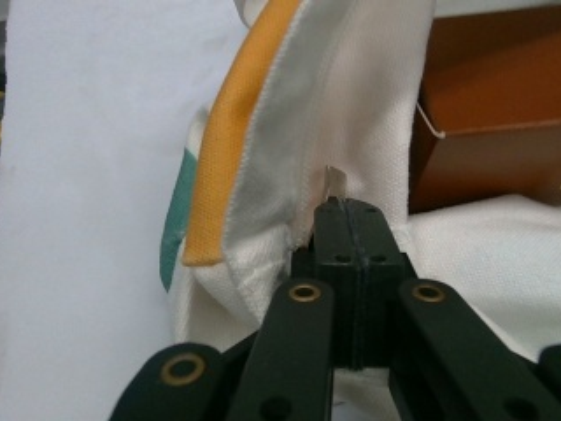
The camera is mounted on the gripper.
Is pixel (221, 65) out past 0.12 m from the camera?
Yep.
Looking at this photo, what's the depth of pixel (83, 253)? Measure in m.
0.152
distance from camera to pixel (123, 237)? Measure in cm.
15.4
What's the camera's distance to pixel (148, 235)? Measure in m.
0.153
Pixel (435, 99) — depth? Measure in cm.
10.4
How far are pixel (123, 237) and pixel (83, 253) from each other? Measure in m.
0.016
